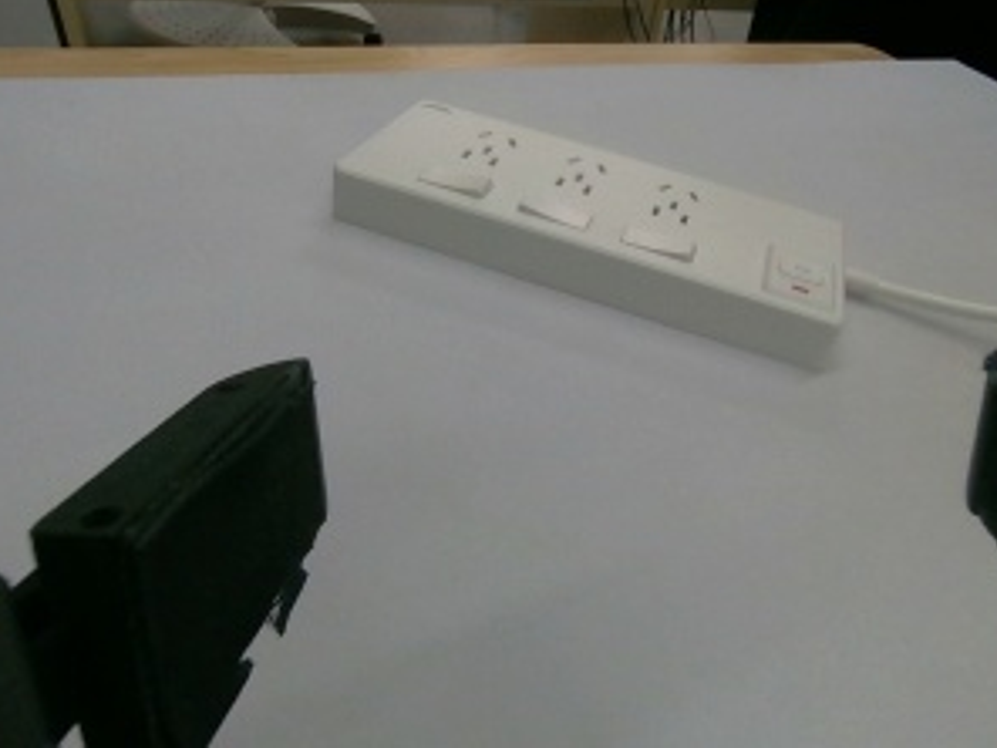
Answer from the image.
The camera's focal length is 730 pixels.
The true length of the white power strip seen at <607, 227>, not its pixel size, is 20.9 centimeters.
